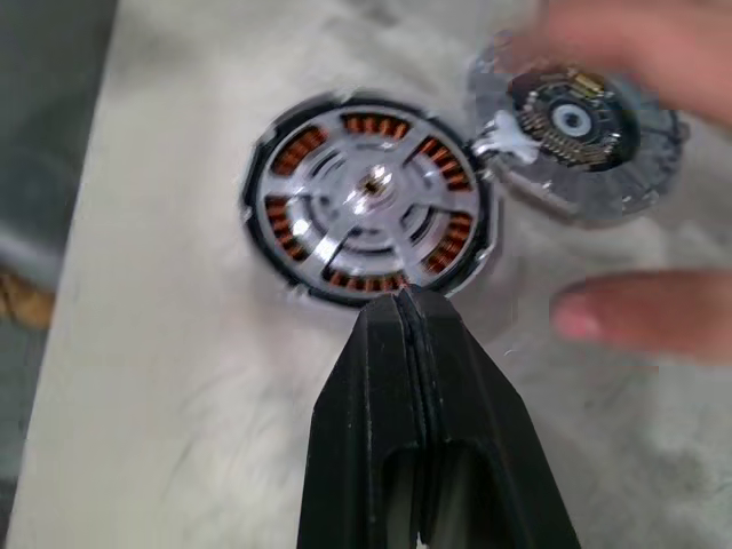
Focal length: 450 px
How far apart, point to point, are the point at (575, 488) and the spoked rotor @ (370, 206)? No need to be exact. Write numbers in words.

twelve centimetres

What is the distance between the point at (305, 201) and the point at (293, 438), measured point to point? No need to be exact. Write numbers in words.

nine centimetres

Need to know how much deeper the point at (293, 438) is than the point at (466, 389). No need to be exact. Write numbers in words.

nine centimetres

